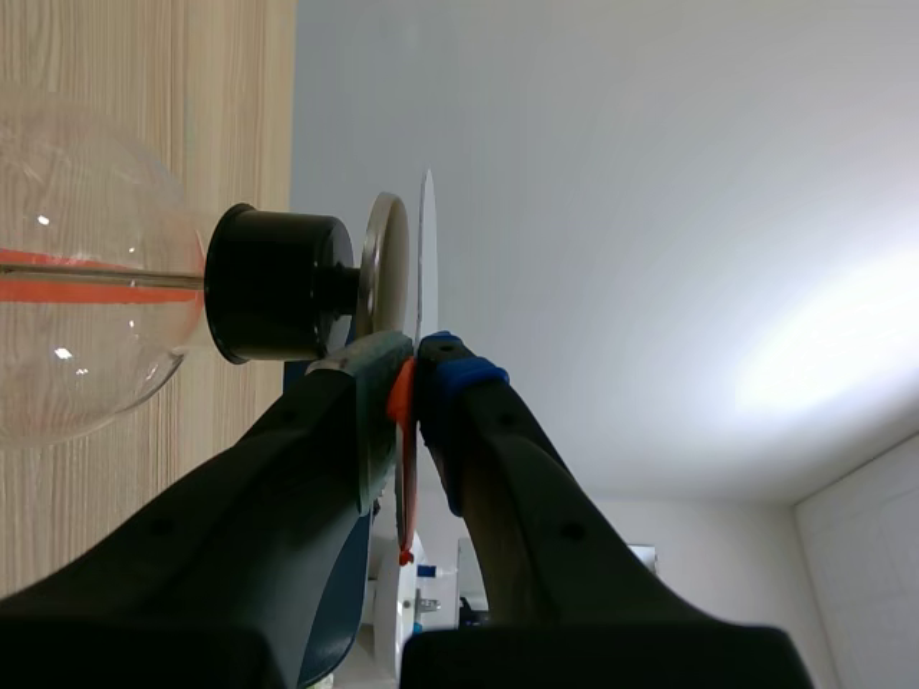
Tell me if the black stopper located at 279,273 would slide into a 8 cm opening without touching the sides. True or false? true
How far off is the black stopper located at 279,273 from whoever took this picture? The depth is 12.5 cm.
